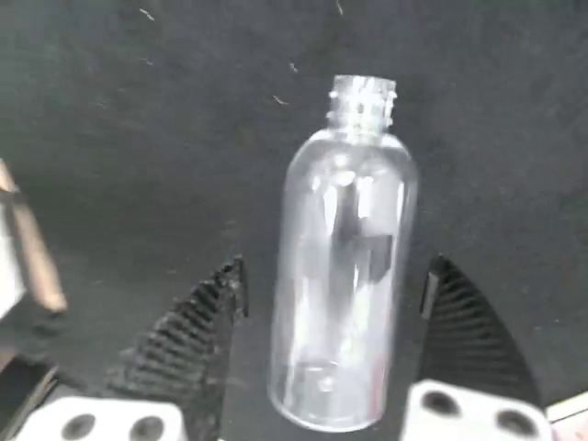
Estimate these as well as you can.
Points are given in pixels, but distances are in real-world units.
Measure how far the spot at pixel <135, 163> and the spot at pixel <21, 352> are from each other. approx 13.4 cm
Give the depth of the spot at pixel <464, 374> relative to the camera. Its depth is about 8.6 cm.
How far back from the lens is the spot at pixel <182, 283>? Approximately 18.3 cm.
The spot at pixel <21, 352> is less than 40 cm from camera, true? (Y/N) Y
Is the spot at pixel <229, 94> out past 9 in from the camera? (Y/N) N
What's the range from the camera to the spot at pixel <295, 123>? About 14.6 cm.
